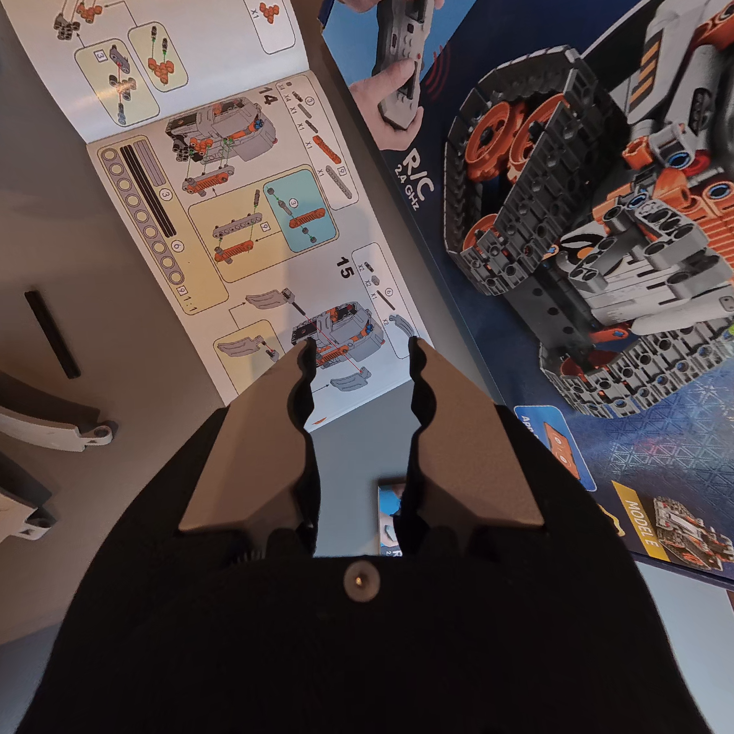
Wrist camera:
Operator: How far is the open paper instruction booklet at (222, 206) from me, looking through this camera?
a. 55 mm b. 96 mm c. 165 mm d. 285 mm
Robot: c. 165 mm
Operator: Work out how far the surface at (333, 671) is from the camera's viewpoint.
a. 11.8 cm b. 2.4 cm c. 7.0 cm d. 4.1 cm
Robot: d. 4.1 cm
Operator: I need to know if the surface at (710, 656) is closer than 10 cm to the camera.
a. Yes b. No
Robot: b. No
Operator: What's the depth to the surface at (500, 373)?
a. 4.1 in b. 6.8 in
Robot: b. 6.8 in
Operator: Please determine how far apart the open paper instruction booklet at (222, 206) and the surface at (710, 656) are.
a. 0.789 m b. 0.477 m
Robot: b. 0.477 m
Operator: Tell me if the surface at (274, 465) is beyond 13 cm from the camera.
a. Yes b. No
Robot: b. No
